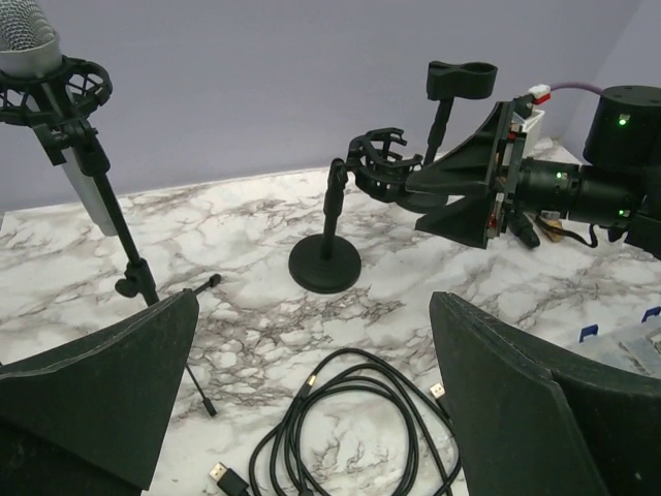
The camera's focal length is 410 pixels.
camera depth of the spot at pixel (147, 207) = 67.0cm.
Euclidean distance the spot at pixel (402, 424) to the spot at pixel (147, 207) = 51.8cm.
camera-to-spot at pixel (402, 424) distance = 47.2cm.
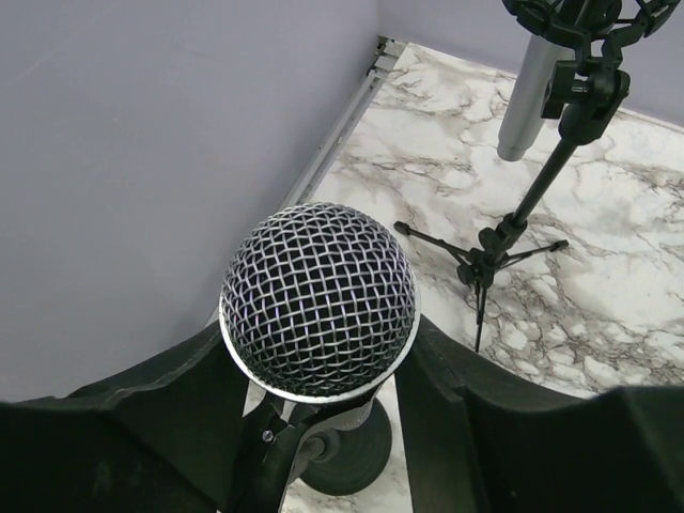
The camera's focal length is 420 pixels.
camera depth of the spot at pixel (262, 261) = 9.8cm.
Euclidean distance the spot at pixel (647, 326) to the spot at pixel (251, 262) = 50.1cm.
camera-to-spot at pixel (251, 262) distance = 10.0cm.
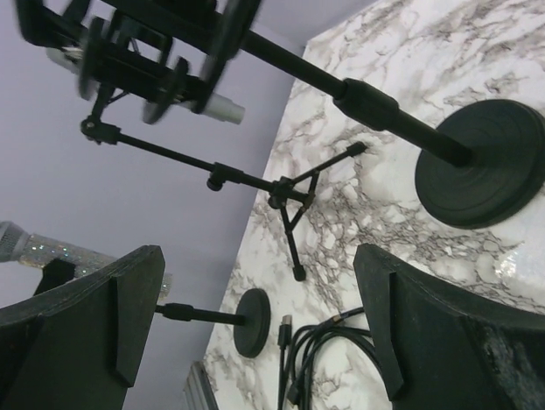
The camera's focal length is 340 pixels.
camera depth of the spot at pixel (6, 72) = 56.2cm.
Euclidean distance the spot at pixel (301, 392) to the spot at pixel (407, 376) = 35.0cm.
camera-to-spot at pixel (75, 384) distance = 8.2cm.
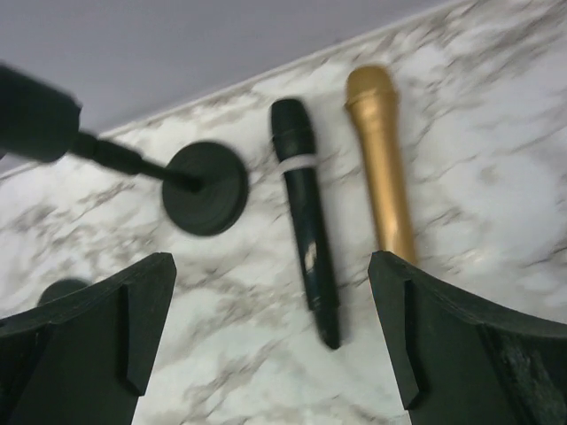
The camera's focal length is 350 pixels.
camera depth of the spot at pixel (324, 393) = 32.1cm.
Euclidean distance the spot at pixel (429, 258) to the spot at pixel (82, 232) = 42.5cm.
camera-to-spot at pixel (495, 191) distance = 29.1cm.
